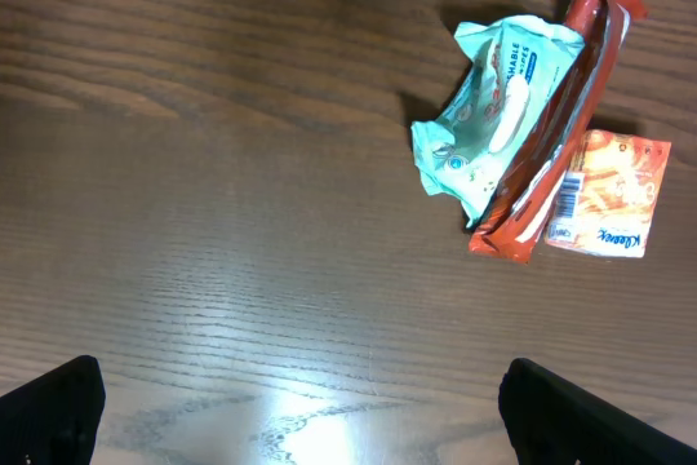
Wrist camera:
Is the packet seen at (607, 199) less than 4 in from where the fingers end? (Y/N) N
